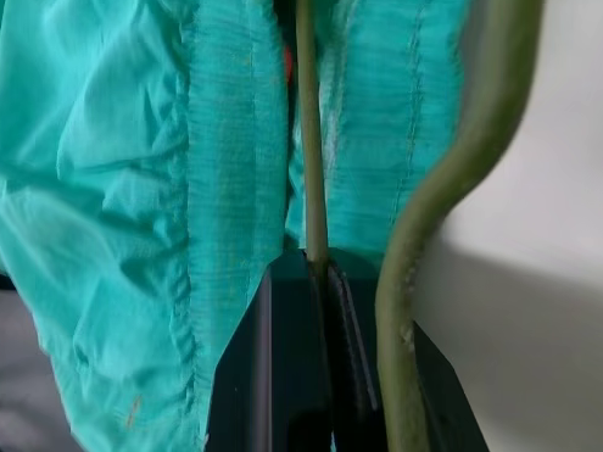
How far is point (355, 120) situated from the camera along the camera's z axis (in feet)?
0.30

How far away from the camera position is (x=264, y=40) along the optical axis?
9.5cm

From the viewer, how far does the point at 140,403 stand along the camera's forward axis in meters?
0.12

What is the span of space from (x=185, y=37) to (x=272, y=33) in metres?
0.02

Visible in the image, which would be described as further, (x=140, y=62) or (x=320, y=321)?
(x=140, y=62)

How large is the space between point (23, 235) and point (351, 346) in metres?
0.11

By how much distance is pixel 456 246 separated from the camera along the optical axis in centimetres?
9.6

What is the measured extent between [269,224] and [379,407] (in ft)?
0.17

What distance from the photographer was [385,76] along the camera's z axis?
8.9 centimetres

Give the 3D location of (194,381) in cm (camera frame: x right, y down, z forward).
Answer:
(-2.5, 3.7, 11.2)

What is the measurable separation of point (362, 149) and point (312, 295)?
0.04 meters

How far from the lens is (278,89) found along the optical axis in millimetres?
98

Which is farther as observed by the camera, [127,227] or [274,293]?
[127,227]

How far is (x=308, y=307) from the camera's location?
0.225 ft

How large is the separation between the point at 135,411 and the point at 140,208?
0.178ft

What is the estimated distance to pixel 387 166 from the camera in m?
0.09

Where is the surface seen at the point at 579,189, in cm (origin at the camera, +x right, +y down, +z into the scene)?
(4.9, -0.7, 8.8)

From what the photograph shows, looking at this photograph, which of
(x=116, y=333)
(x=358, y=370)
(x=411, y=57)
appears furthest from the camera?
(x=116, y=333)

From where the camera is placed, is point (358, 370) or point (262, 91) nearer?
point (358, 370)

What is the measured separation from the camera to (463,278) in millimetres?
97

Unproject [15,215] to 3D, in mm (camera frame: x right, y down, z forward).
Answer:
(-82, -3, 131)

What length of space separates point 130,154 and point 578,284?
94 mm

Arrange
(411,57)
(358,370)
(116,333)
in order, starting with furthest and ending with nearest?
(116,333)
(411,57)
(358,370)
